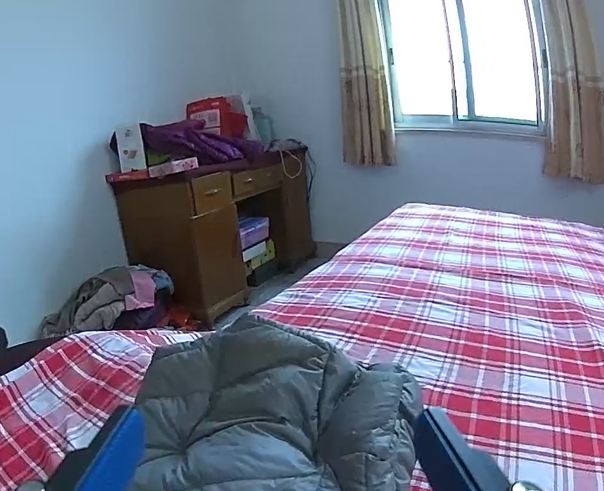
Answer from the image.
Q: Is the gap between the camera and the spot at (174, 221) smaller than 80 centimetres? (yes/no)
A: no
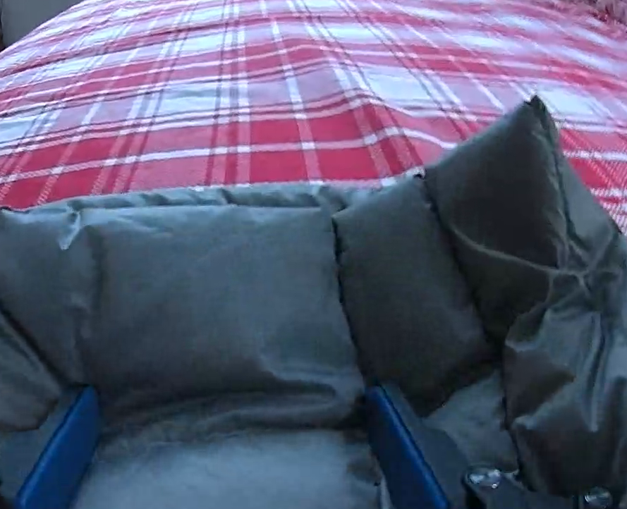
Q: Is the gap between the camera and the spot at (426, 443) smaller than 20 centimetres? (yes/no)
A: yes
